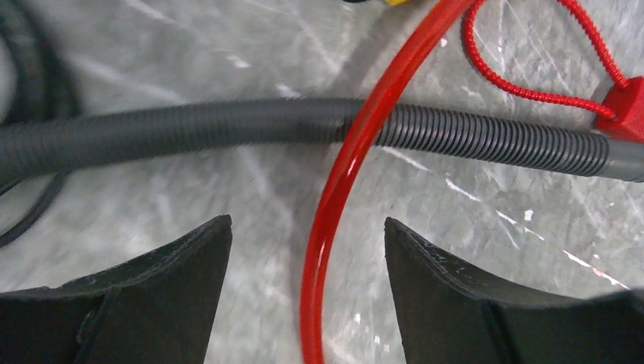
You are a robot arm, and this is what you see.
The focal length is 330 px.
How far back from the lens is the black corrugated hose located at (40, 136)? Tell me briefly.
The camera is 0.149 m from the black corrugated hose located at (40, 136).

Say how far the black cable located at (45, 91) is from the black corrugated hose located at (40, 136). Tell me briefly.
They're about 0.029 m apart.

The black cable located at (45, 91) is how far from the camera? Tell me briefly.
Around 0.162 m.

